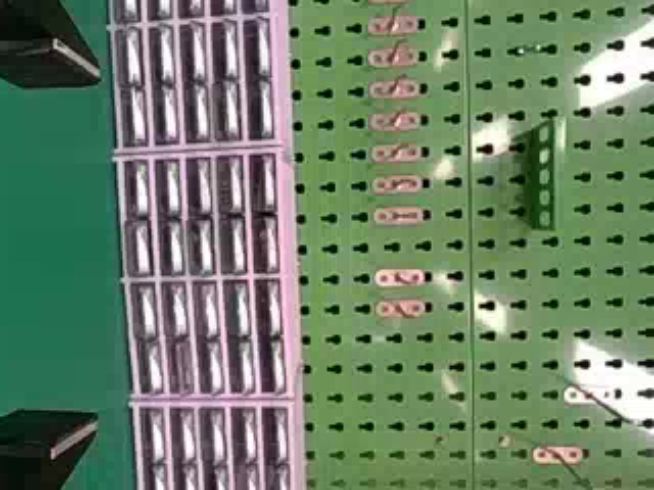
Q1. Is the surface at (287, 321) at less than 20 centimeters from the camera?
A) Yes
B) No
A1. B)

Q2. Camera-wise, the surface at (150, 90) or the surface at (622, 276), which is closer?
A) the surface at (150, 90)
B) the surface at (622, 276)
A2. A)

Q3. Measure the surface at (616, 452) to the surface at (287, 321), straight line.
A) 13.1 centimeters
B) 21.6 centimeters
C) 58.9 centimeters
D) 35.6 centimeters
A3. C)

